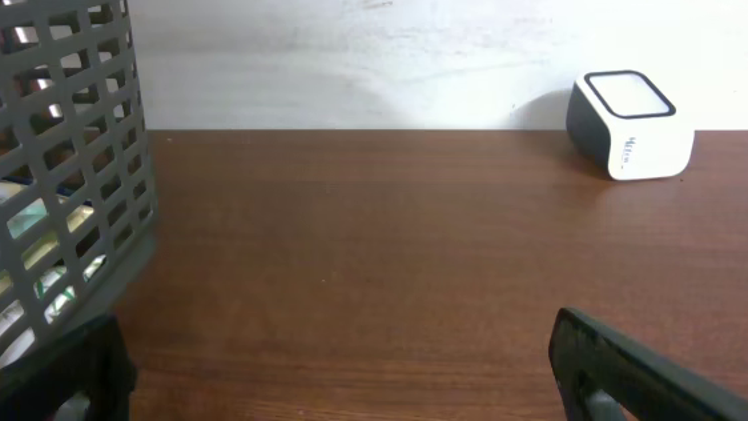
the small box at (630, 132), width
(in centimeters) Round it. 15 centimeters.
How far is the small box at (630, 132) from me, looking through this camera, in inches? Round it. 18 inches.
